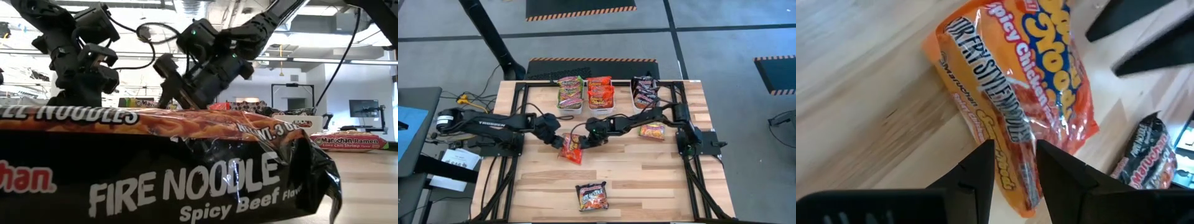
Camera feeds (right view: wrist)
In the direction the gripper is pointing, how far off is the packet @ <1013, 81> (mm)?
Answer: Around 5 mm
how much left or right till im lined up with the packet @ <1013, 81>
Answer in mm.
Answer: Left 2 mm
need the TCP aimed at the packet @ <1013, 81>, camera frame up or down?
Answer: Up
